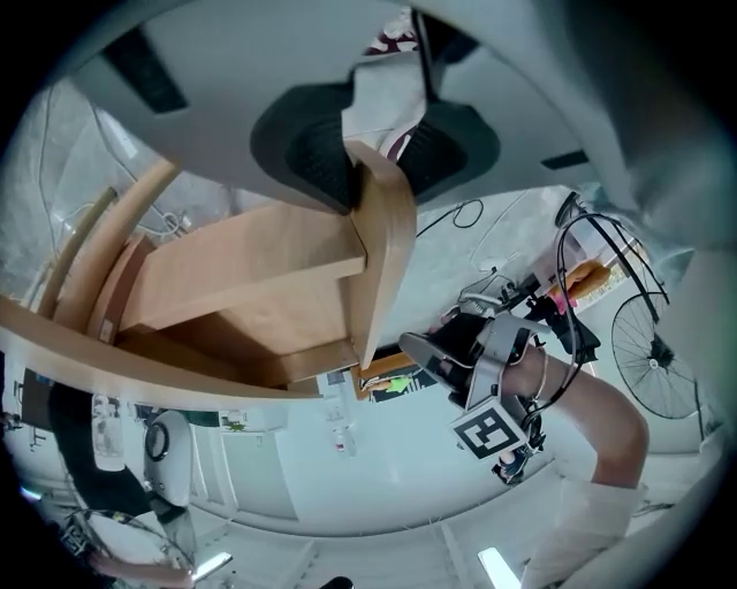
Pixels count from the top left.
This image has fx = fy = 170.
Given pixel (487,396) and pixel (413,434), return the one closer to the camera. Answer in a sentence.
The closer one is pixel (487,396).
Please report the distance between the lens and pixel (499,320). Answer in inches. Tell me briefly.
Estimated at 6.7 in.
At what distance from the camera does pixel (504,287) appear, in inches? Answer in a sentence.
That's 56.0 in.
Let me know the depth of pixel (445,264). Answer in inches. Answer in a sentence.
It's roughly 34.3 in from the lens.
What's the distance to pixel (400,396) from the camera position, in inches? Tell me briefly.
87.7 in, roughly.
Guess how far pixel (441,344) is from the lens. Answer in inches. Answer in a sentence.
That's 8.5 in.
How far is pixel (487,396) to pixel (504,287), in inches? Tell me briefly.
Roughly 68.8 in.
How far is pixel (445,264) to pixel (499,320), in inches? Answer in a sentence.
It comes to 30.5 in.
